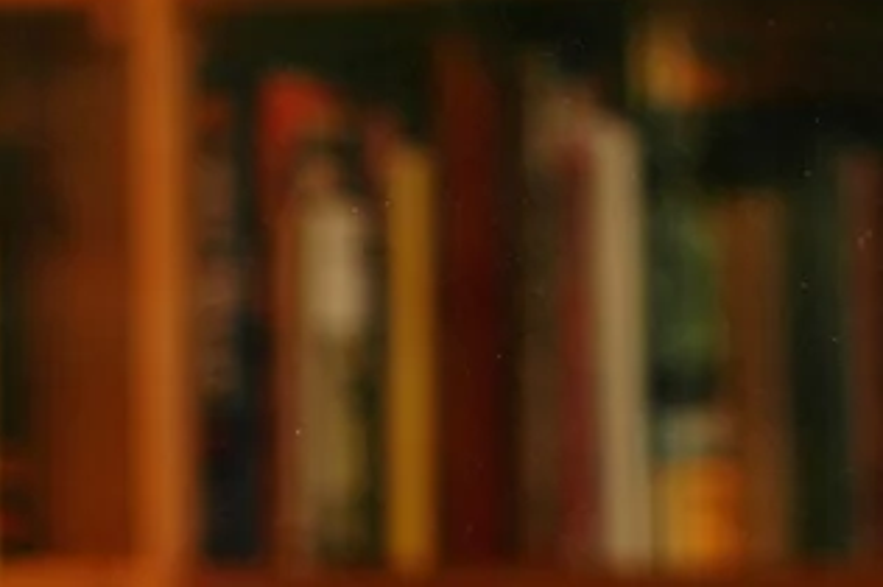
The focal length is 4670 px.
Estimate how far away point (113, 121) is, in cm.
209.4
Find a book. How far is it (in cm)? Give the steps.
Position in the image: (686, 311)
Opposite edges: (669, 15), (702, 563)
Span in pixels = sqrt((702 - 669)^2 + (563 - 15)^2) = 549 px
Actual span: about 24.1 cm
Distance = focal length * actual span / span in pixels = 4670 * 24.1 / 549 = 205.0 cm
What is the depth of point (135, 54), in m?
2.101
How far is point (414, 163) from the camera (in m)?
2.069
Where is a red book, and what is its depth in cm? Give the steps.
Position in the image: (470, 300)
Opposite edges: (465, 37), (476, 557)
Span in pixels = sqrt((476 - 465)^2 + (557 - 37)^2) = 520 px
Actual span: about 22.9 cm
Distance = focal length * actual span / span in pixels = 4670 * 22.9 / 520 = 205.7 cm
